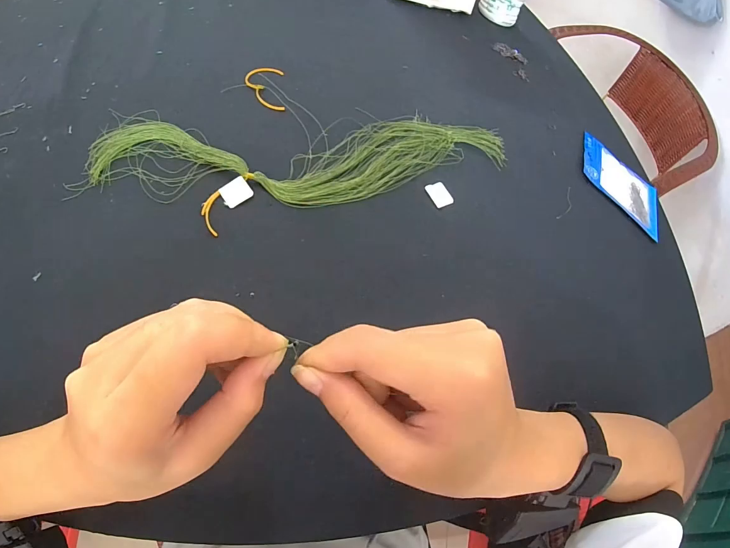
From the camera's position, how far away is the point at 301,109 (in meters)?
0.307

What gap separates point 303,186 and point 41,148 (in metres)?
0.235

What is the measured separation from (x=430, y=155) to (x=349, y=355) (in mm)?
235

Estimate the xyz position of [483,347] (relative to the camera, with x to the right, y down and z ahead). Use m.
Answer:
(0.044, 0.026, 0.135)

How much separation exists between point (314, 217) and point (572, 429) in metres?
0.217

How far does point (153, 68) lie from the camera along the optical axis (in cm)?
30.0

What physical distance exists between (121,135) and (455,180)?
0.928ft

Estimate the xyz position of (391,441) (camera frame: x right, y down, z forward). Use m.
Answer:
(0.012, 0.062, 0.134)

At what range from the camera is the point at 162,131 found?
265 millimetres

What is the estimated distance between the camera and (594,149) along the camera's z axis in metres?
0.392

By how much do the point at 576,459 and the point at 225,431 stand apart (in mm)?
181

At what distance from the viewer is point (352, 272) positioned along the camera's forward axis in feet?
0.850

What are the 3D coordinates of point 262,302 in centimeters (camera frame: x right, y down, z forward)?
(-6.4, 1.8, 23.5)

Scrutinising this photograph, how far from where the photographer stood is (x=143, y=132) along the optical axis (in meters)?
0.261

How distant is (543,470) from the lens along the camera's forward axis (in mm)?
155

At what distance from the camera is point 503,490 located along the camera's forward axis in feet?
0.458

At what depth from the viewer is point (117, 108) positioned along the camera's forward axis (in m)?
0.267
